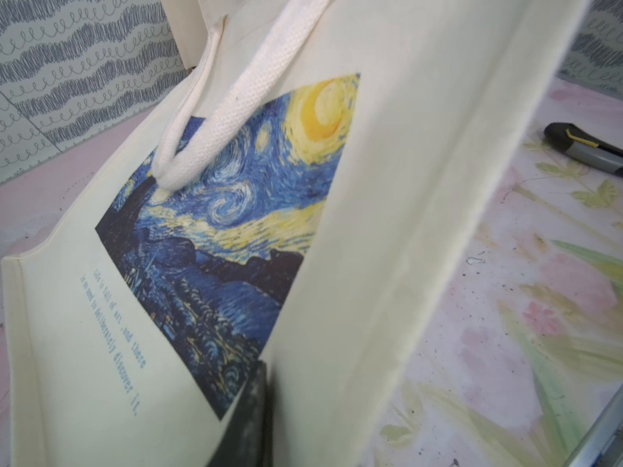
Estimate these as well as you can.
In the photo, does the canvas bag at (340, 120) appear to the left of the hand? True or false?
false
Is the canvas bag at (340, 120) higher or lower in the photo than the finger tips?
The canvas bag at (340, 120) is higher in the photo.
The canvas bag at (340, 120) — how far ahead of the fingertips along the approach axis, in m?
0.055 m in the pointing direction.
